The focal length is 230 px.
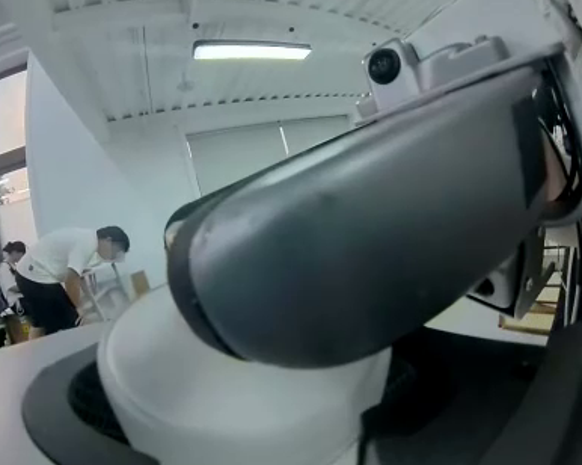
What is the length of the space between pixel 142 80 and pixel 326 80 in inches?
112.04

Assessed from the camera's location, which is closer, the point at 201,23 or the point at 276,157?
the point at 201,23

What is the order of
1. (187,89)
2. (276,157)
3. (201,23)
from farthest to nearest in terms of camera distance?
(276,157) > (187,89) > (201,23)

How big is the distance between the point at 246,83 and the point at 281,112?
3.445ft

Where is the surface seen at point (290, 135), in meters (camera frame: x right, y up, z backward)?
(0.023, 1.747, -3.889)

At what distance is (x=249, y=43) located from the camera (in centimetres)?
151.1

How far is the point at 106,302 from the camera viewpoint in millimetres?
2215

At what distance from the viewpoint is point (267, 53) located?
1.708 m

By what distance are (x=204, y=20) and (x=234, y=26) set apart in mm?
468

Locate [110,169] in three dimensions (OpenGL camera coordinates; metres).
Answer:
(-2.415, 0.818, -2.400)

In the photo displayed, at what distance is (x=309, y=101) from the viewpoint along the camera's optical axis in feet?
12.955

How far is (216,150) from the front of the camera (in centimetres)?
321.4

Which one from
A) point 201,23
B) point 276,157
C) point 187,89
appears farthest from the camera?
point 276,157

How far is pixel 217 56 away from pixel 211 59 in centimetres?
62.7

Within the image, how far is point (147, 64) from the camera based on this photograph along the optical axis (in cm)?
161.1

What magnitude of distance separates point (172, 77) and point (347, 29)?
6.868ft

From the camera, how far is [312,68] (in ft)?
9.312

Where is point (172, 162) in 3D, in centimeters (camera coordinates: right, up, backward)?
(-166.7, 99.2, -284.1)

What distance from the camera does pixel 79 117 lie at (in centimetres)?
156.7

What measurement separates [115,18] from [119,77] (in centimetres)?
100.6

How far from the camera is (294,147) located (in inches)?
154.82

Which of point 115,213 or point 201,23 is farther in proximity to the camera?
point 115,213

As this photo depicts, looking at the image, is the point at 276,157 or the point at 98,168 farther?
the point at 276,157
